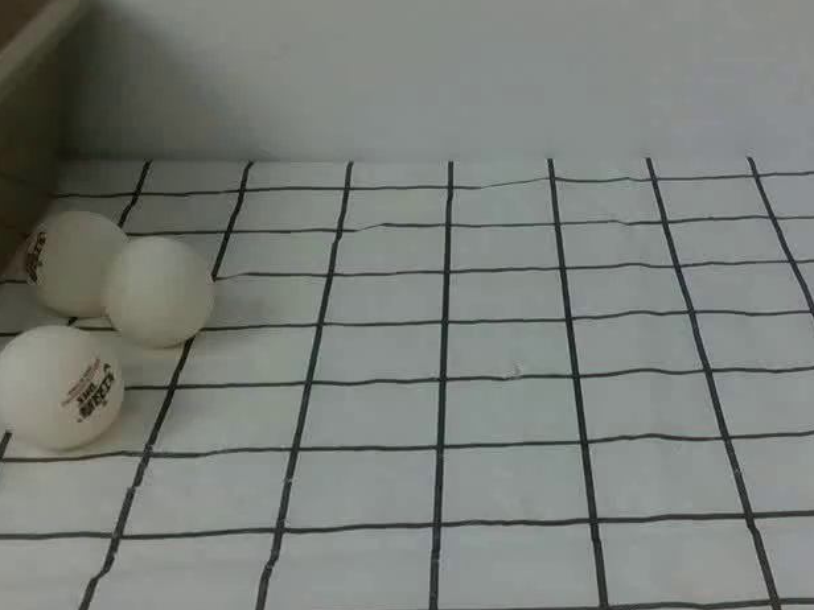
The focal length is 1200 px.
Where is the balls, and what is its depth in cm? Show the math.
Location: (57, 386)
Edge pixels: (56, 325), (56, 450)
Apparent size = 450 - 325 = 125 px
Real size ≈ 4.0 cm
Depth = focal length * real size / apparent size = 1200 * 4.0 / 125 = 38.4 cm
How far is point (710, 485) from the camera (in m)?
0.38
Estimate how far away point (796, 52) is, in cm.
55.4
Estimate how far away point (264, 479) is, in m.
0.38
